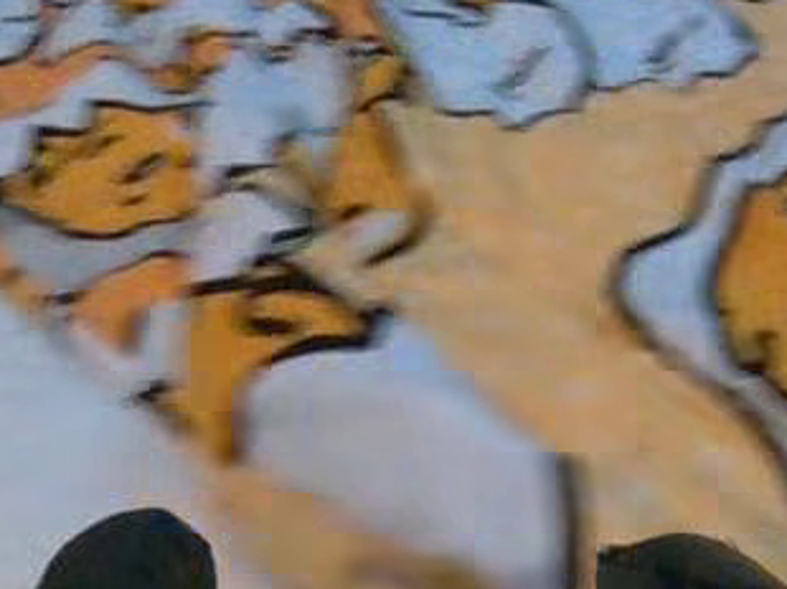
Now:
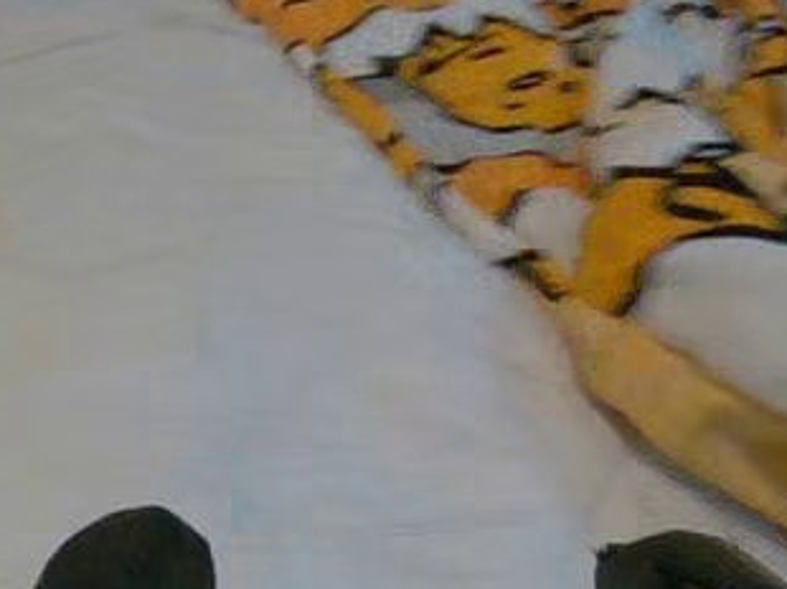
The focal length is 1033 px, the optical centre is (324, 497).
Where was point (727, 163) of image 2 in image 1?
[299, 257]
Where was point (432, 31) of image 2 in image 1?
[44, 134]
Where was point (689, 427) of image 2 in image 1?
[339, 576]
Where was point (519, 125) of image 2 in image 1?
[142, 223]
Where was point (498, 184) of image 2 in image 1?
[121, 305]
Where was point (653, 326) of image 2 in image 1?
[266, 468]
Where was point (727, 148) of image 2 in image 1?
[302, 234]
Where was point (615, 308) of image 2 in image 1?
[223, 454]
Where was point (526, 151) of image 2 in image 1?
[153, 253]
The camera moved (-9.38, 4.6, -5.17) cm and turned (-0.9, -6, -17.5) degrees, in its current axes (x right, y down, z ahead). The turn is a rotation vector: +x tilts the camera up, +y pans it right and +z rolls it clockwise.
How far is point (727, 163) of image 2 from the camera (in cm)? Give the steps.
In image 1: (299, 257)
Lens distortion: small
With the camera's turn undone = (299, 257) rotated by (0.9, 6, 17.5) degrees = (483, 259)
Disparity in x = 483 - 727 = -244 px
Pixels from centre = 483 - 324 = 159 px
Depth = (focal length * move right - pixels from centre * move ahead) / disparity = (1033 * (-9.38) - 159 * (-5.17)) / (-244) = (-9689.54 - (-822.03)) / (-244) = -8867.51 / (-244) = 36.3 cm
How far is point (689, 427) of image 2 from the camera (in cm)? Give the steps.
In image 1: (339, 576)
Lens distortion: small
With the camera's turn undone = (339, 576) rotated by (0.9, 6, 17.5) degrees = (424, 578)
Disparity in x = 424 - 689 = -265 px
Pixels from centre = 424 - 324 = 100 px
Depth = (focal length * move right - pixels from centre * move ahead) / disparity = (1033 * (-9.38) - 100 * (-5.17)) / (-265) = (-9689.54 - (-517)) / (-265) = -9172.54 / (-265) = 34.6 cm
